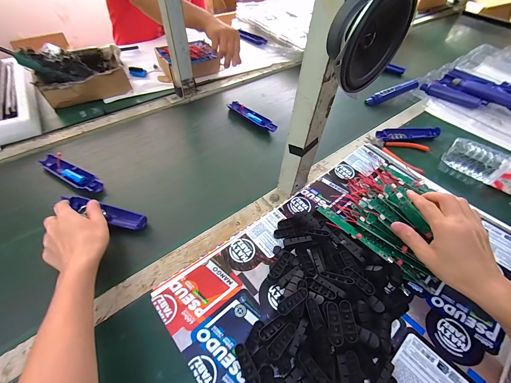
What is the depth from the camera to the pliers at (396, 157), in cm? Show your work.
Edges: (366, 141), (420, 168)
True size across the line of sight ≈ 15.1 cm
Apparent size = √((420 − 366)² + (168 − 141)²) = 60 px
Focal length ≈ 240 px
Depth = focal length × true size ÷ apparent size = 240 × 15.1 ÷ 60 = 60.4 cm
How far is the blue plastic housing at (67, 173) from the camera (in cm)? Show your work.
Edges: (43, 159), (103, 191)
True size across the line of sight ≈ 13.7 cm
Apparent size = √((103 − 43)² + (191 − 159)²) = 68 px
Depth = focal length × true size ÷ apparent size = 240 × 13.7 ÷ 68 = 48.4 cm
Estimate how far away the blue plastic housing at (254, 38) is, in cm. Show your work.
Edges: (237, 30), (267, 41)
True size across the line of sight ≈ 13.3 cm
Apparent size = √((267 − 237)² + (41 − 30)²) = 32 px
Depth = focal length × true size ÷ apparent size = 240 × 13.3 ÷ 32 = 99.8 cm
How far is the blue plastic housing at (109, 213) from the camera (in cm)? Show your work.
Edges: (61, 199), (147, 224)
True size across the line of sight ≈ 16.3 cm
Apparent size = √((147 − 61)² + (224 − 199)²) = 90 px
Depth = focal length × true size ÷ apparent size = 240 × 16.3 ÷ 90 = 43.5 cm
